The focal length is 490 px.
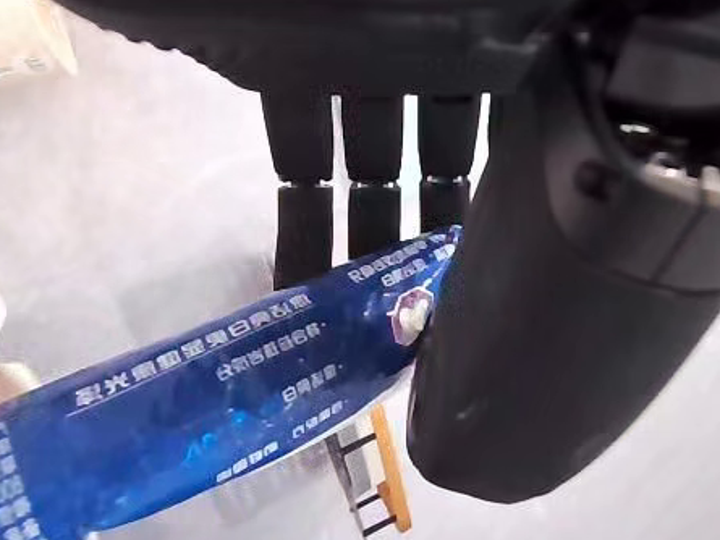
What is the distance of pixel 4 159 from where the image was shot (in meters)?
0.36

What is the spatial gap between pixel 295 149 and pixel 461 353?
0.255 feet

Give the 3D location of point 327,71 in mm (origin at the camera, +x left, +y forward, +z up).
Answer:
(4, 64, 26)

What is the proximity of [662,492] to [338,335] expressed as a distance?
74.8cm

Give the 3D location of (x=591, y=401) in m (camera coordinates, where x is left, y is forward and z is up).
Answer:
(-0.030, 0.061, -0.017)

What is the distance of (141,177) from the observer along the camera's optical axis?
0.40 metres

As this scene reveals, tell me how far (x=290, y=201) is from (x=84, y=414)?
68mm

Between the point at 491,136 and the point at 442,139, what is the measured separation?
68mm

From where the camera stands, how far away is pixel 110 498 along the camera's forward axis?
81mm

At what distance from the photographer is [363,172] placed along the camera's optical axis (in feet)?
0.45

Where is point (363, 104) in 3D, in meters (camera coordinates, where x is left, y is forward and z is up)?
(-0.001, 0.127, 0.043)

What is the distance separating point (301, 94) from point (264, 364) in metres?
0.06

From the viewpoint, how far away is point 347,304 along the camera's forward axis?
0.10 metres

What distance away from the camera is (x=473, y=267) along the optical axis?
6.5cm

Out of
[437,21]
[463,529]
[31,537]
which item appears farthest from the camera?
[463,529]

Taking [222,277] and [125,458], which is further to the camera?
[222,277]

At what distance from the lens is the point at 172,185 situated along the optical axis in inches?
16.04

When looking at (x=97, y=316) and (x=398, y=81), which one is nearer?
(x=398, y=81)

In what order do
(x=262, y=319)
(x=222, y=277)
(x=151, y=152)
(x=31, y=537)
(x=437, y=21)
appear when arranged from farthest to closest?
1. (x=222, y=277)
2. (x=151, y=152)
3. (x=262, y=319)
4. (x=31, y=537)
5. (x=437, y=21)

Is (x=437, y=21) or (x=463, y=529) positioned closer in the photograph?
(x=437, y=21)

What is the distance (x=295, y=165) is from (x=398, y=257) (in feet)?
0.13

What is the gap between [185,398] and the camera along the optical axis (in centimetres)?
8.9

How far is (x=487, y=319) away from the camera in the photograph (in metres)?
0.06
